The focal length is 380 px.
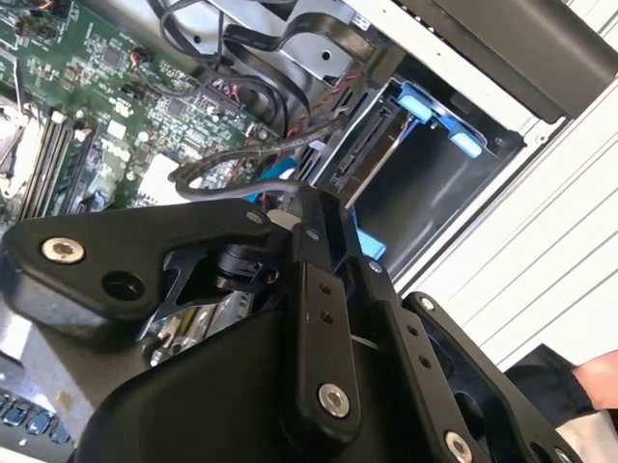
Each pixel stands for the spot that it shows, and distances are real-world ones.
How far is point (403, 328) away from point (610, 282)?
423mm

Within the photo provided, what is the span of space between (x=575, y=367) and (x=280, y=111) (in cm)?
62.7

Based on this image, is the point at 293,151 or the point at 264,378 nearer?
the point at 264,378

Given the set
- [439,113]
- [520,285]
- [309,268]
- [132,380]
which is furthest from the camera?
[520,285]

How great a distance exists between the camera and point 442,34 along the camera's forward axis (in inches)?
6.00

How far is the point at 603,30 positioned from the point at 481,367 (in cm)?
31.5

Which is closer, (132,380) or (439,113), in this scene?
(132,380)

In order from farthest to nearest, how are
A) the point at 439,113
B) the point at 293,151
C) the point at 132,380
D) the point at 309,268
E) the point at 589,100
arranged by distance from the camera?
the point at 293,151, the point at 439,113, the point at 589,100, the point at 309,268, the point at 132,380

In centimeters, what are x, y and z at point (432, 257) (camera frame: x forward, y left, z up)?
(20.4, -6.7, -1.5)

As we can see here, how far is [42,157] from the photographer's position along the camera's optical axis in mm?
331

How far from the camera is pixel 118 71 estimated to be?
0.308 m

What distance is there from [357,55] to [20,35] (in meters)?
0.308

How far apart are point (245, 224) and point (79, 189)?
32.0cm

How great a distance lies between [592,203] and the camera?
1.149ft

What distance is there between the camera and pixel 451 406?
0.076 meters

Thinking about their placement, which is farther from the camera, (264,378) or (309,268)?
(309,268)

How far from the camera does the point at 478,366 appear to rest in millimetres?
99

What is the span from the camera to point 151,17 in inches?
11.80

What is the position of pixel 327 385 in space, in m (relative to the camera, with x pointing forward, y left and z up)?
(0.068, -0.004, -0.028)

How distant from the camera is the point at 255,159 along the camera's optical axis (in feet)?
1.083

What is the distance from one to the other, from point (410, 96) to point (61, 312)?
15.9cm

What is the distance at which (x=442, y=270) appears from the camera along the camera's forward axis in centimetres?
39.8

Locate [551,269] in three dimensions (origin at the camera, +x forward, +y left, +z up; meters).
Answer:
(0.389, -0.251, -0.041)
